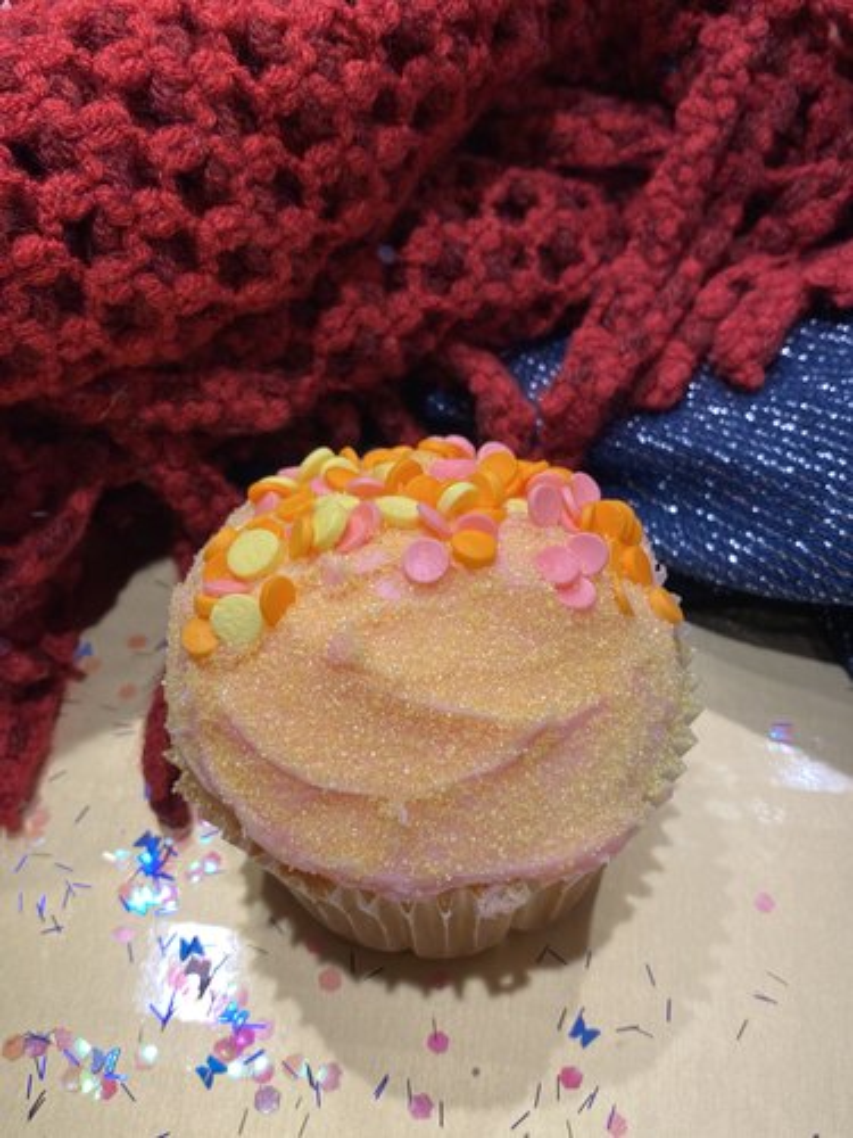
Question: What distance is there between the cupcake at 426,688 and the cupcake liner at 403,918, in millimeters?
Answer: About 38 mm.

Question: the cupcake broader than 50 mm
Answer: Yes.

